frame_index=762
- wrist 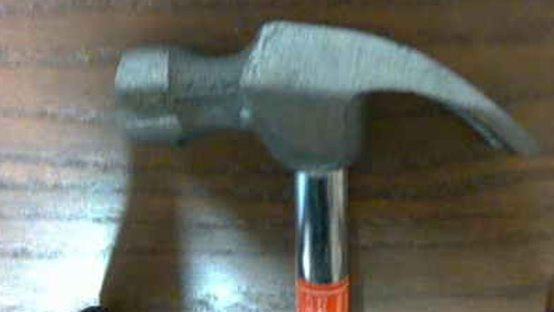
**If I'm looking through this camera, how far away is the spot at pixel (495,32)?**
79 mm

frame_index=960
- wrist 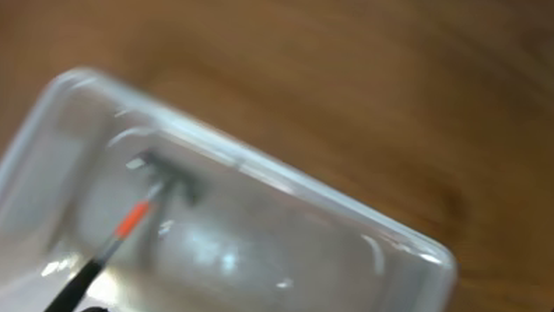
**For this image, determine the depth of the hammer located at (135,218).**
422 mm

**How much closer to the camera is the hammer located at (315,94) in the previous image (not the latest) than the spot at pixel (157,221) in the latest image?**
350 mm

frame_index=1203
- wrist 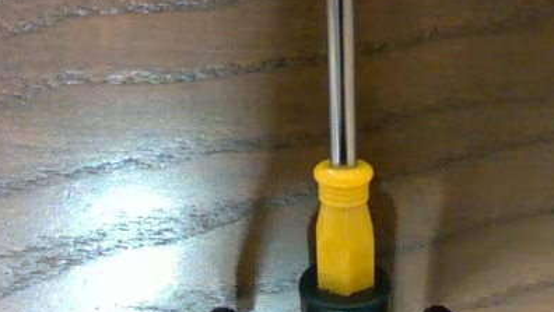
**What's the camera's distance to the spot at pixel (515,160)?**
86 mm

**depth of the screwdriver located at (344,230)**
80 mm

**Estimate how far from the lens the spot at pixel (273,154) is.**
90 mm

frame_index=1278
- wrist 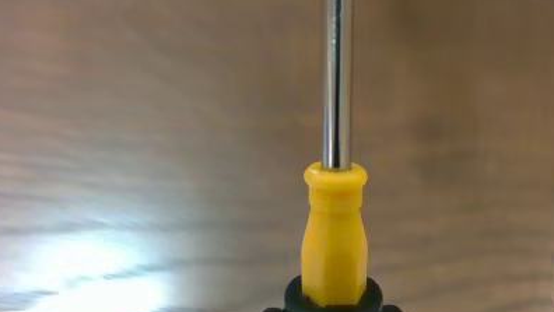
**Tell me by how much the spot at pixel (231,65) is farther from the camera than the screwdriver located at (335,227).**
121 mm

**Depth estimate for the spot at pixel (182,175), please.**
209 mm

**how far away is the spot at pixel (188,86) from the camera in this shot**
202 mm

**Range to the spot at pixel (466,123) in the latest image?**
202 mm

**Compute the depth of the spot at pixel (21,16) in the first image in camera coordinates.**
87 mm

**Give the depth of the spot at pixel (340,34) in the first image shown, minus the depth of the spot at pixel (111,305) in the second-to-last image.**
-33 mm

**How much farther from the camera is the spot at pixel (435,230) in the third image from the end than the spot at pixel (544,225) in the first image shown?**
339 mm

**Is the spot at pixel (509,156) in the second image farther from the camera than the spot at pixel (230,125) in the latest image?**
yes

